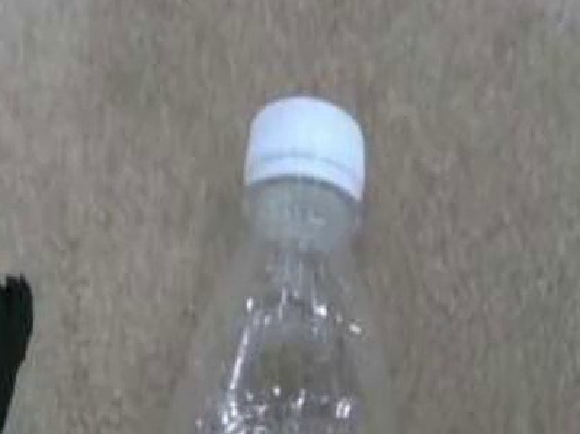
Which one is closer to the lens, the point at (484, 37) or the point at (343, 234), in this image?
point at (343, 234)
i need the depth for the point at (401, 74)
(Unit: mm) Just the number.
229
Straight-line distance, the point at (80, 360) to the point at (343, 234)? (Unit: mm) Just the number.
84
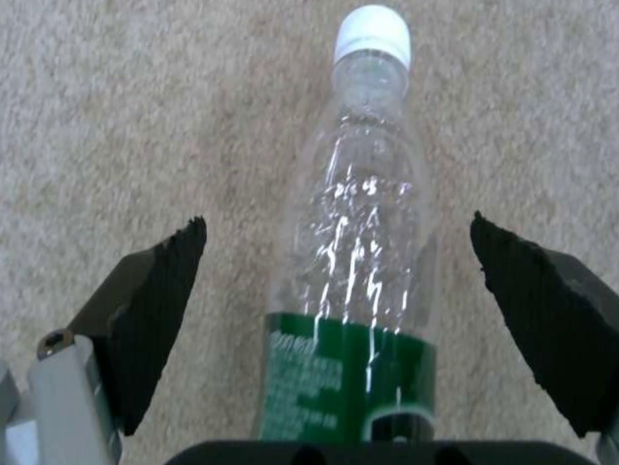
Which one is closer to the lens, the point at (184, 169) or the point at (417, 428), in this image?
point at (417, 428)
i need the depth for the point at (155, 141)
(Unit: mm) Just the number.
166
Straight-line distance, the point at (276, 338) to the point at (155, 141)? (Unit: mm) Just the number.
118
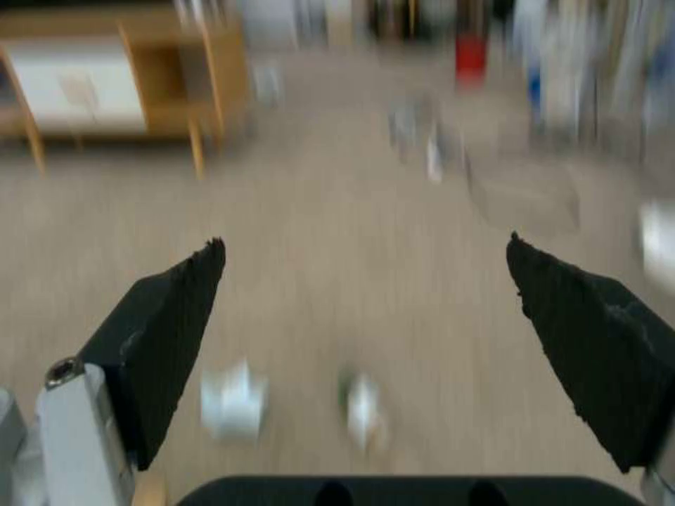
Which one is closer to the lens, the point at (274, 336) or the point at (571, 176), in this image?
point at (274, 336)
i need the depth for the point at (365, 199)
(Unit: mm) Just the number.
902
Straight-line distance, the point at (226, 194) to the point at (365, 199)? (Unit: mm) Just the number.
388
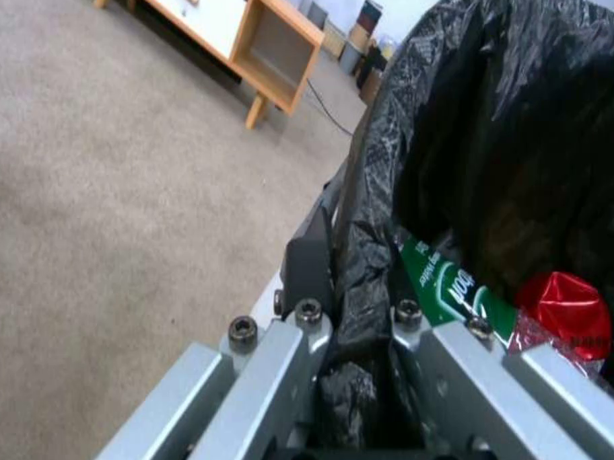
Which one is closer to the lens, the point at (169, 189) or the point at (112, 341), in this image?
point at (112, 341)
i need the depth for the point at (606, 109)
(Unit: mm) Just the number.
168
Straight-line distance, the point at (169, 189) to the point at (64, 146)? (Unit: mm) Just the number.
252
